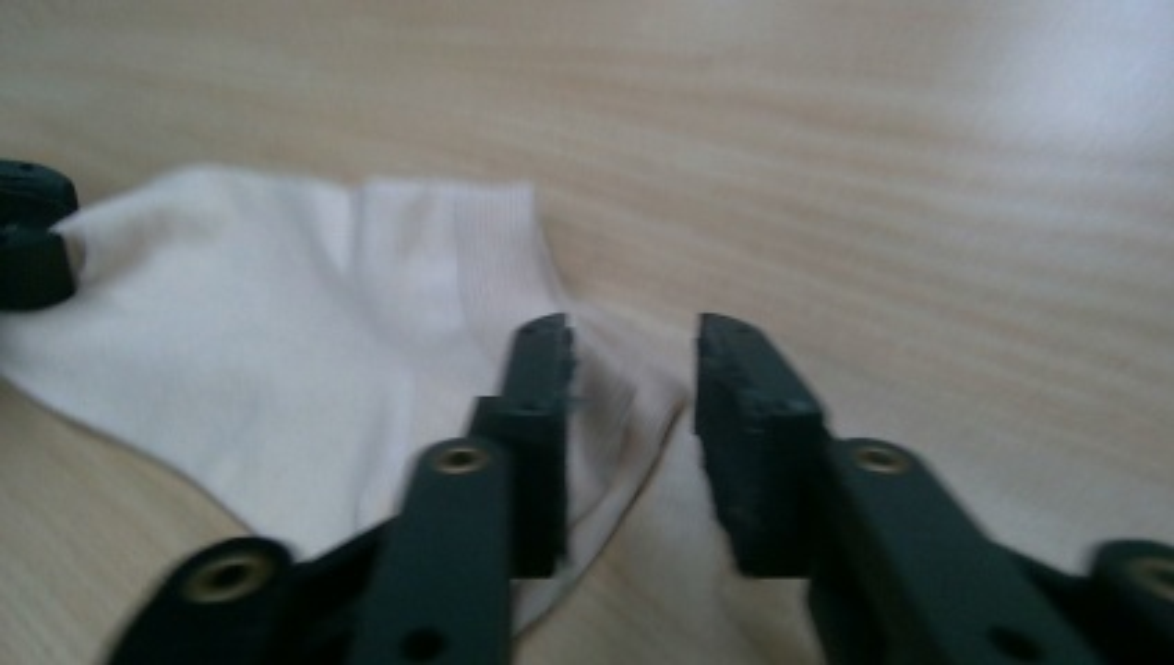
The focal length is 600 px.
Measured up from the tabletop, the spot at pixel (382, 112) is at 0.0 inches.
